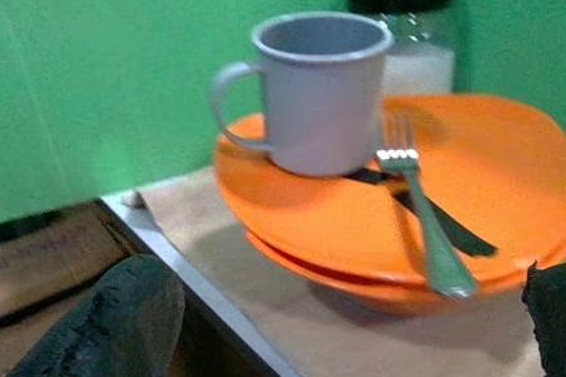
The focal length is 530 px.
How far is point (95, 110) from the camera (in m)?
0.431
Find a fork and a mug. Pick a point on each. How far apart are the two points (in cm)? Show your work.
Fork: pixel (447, 275), depth ≈ 22.0 cm
Mug: pixel (321, 59), depth ≈ 27.6 cm
Gap in the image plane ≈ 12.2 cm
Depth gap = 27.6 - 22.0 = 5.6 cm
Straight-line distance = sqrt(gap in the image plane^2 + depth gap^2) = sqrt(12.2^2 + 5.6^2) = 13.4 cm
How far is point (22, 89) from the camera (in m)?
0.404
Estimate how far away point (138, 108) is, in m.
0.445
